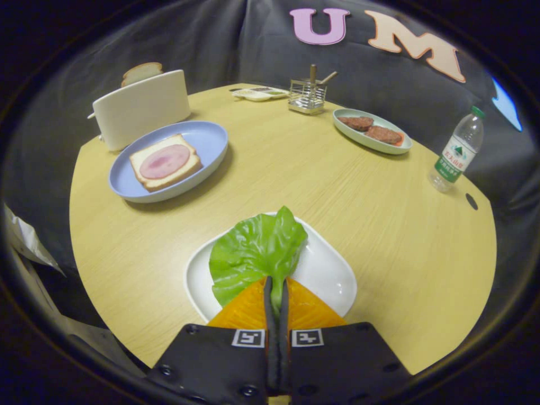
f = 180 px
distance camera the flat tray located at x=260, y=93 About 50.8 cm from the camera.
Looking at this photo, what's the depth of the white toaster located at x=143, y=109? The depth is 27.2 cm.
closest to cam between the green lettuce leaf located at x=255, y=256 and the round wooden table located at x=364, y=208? The nearer one is the green lettuce leaf.
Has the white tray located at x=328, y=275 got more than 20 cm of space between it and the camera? No.
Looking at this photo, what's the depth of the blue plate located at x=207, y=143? 29.3 cm or so.
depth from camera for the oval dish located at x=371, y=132 The camera is 35.5 cm from the oval dish located at x=371, y=132.
